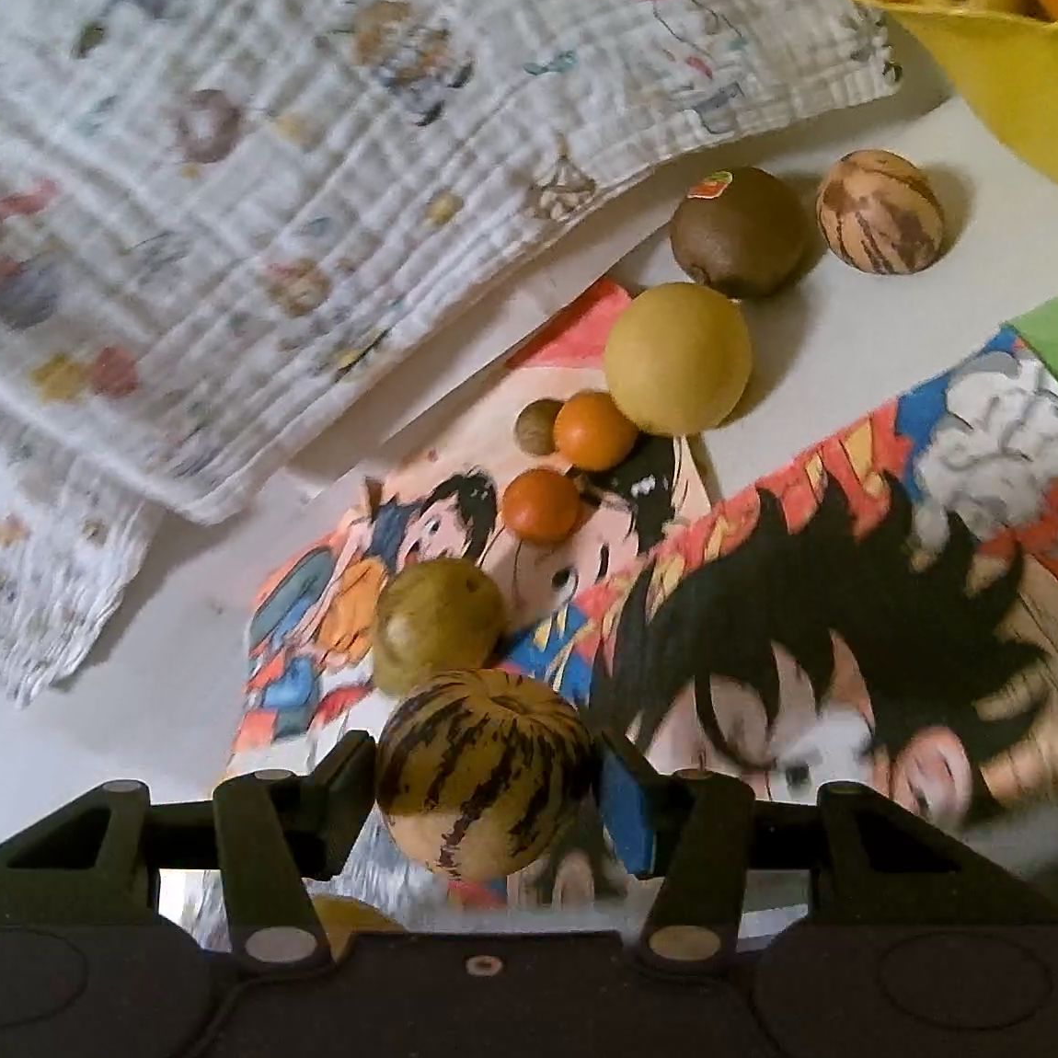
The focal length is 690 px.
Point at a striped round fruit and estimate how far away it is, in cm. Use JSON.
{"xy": [484, 771], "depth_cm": 12.3}
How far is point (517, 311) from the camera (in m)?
0.32
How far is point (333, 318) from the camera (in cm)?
31.3
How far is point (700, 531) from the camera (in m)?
0.23
